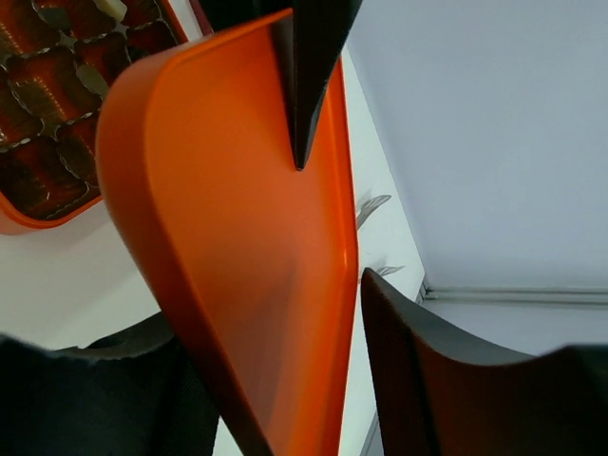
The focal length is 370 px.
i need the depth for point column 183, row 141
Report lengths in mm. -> Roughly 77 millimetres
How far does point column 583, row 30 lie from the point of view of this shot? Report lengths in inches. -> Roughly 20.3 inches
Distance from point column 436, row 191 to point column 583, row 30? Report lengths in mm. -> Roughly 340 millimetres
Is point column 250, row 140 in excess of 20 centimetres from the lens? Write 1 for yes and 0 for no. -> 0
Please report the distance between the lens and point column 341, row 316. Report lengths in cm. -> Roughly 24.3 centimetres
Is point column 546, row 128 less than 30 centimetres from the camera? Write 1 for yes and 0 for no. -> 0
